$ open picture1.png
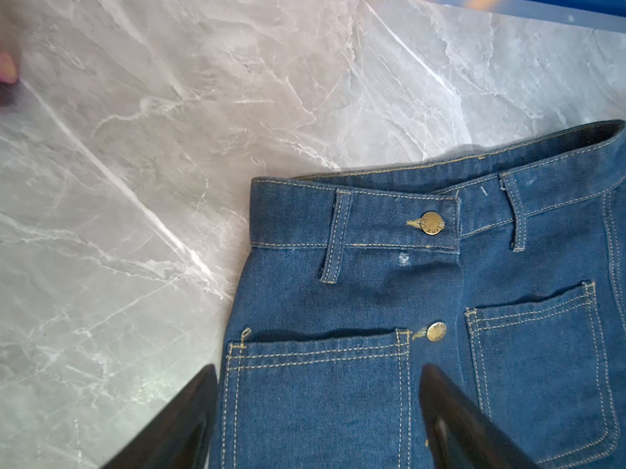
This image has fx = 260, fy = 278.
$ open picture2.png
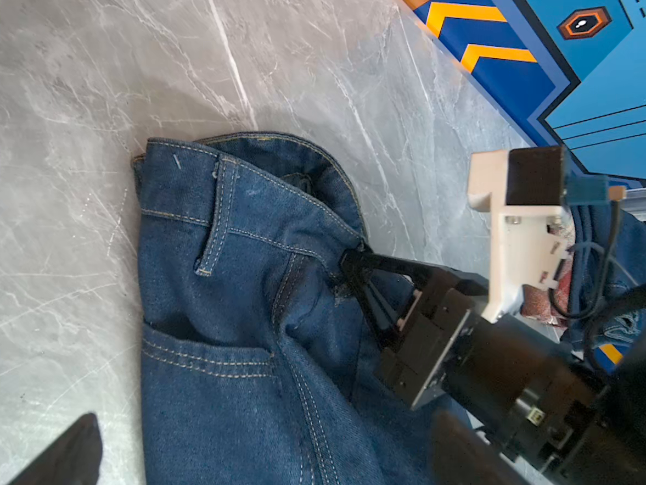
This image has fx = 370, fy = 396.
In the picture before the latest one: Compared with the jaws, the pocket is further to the right in the image.
